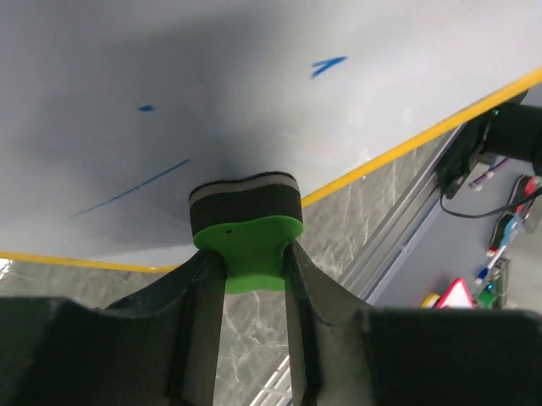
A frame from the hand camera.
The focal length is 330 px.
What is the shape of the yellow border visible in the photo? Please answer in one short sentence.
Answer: The yellow border is a thin, straight-sided strip that bends at a corner.
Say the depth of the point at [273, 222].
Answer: approx. 11.5 cm
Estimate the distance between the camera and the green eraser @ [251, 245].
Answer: approx. 12.1 cm
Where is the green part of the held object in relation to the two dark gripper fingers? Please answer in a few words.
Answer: Between the two fingers
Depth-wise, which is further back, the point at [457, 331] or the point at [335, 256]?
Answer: the point at [335, 256]
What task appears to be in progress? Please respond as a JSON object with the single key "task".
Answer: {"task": "wiping blue marks off a whiteboard with an eraser"}
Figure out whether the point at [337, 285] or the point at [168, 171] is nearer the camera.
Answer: the point at [337, 285]
